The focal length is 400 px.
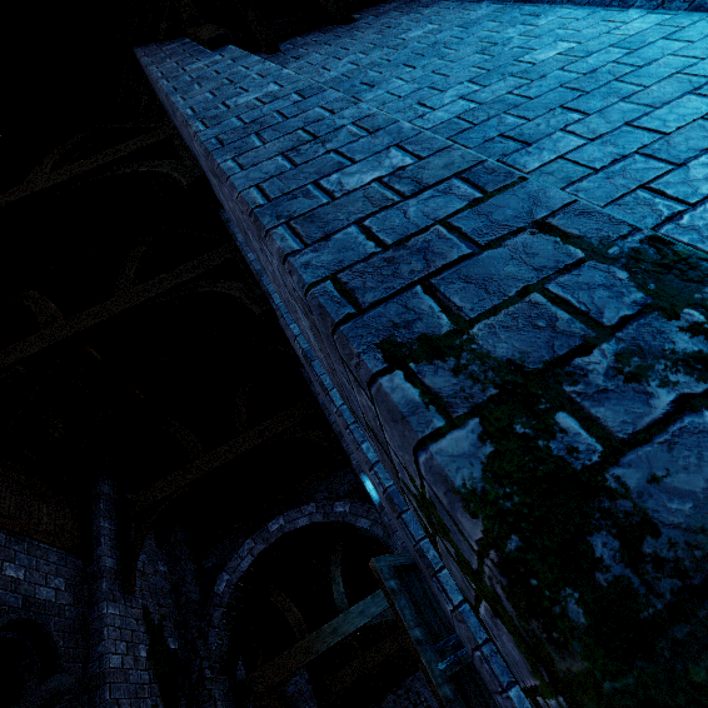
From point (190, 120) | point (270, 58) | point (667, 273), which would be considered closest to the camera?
point (667, 273)

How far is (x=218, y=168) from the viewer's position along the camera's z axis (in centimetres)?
181

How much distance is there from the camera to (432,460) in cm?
72

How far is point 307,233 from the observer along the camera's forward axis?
4.19 feet

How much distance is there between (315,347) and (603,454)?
1.18m

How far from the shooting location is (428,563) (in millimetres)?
2346

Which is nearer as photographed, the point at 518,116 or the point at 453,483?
the point at 453,483

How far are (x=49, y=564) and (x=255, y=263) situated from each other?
18.6 feet

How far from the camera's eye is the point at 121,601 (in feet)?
22.3

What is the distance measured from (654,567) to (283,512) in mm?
10588

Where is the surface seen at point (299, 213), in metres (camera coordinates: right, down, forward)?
(-0.19, -0.49, 1.37)

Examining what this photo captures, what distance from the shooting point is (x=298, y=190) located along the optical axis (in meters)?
1.48

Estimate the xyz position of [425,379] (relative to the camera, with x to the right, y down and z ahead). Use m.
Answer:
(0.15, 0.05, 0.83)

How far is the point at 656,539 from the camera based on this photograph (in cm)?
57

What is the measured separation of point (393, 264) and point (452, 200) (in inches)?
12.9

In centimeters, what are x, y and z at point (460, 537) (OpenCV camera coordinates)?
(20, 34, 75)

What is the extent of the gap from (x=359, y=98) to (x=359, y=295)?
7.99 ft

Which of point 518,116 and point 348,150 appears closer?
point 348,150

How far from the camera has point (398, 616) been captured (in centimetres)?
319

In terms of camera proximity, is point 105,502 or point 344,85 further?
point 105,502

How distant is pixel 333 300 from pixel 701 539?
2.68 feet

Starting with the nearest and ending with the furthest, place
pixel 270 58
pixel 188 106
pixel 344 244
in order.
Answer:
pixel 344 244 < pixel 188 106 < pixel 270 58

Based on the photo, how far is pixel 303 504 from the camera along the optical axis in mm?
10238
